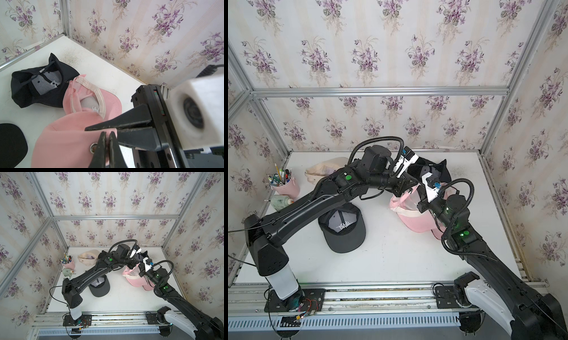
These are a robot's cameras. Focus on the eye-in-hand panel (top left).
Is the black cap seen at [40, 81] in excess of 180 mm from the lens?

Yes.

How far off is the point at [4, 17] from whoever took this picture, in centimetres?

35.4 cm.

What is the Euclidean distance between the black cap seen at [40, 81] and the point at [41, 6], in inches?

14.4 in.

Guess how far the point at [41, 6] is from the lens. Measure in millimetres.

450 mm.

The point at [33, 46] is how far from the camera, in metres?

0.511 m.

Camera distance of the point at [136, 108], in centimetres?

11.8 cm.

